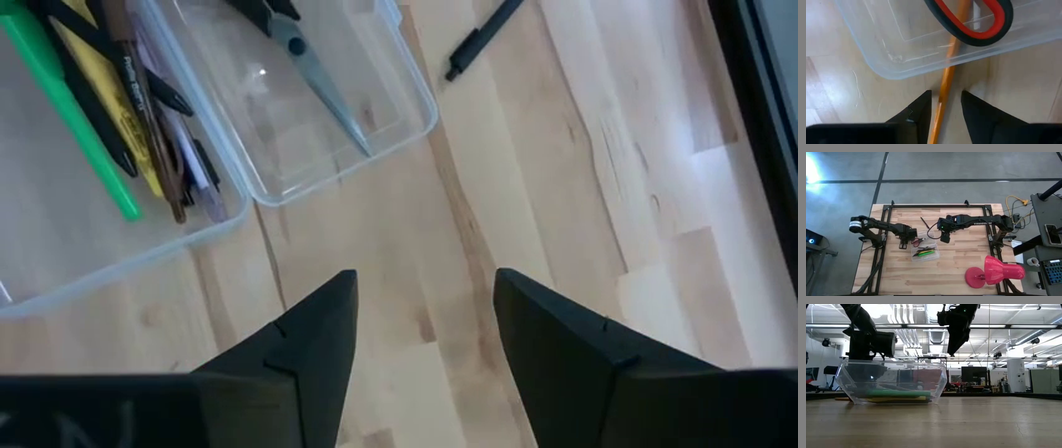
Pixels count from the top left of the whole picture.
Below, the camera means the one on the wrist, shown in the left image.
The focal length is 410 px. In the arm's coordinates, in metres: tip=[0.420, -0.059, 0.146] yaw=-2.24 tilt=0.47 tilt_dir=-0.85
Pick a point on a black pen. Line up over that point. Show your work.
Black pen: at (484, 36)
Going straight down, the gripper lands at: (392, 277)
Error right in the image ≈ 0.061 m
Error up in the image ≈ 0.163 m
Image right, in the arm's axes = (cos(yaw), sin(yaw)) = (cos(-2.24), sin(-2.24)) = (-0.620, -0.784)
Image up, in the arm's axes = (-sin(yaw), cos(yaw)) = (0.784, -0.620)
Move = error right × image right + error up × image up = 0.061 × (-0.620, -0.784) + 0.163 × (0.784, -0.620) = (0.090, -0.149) m
New position = tip + move = (0.420, -0.059) + (0.090, -0.149) = (0.510, -0.208) m
Distance to move = √(0.090² + (-0.149)²) = 0.174 m
Already lined up (within 0.02 m)? 0.174 ≥ 0.02, so no
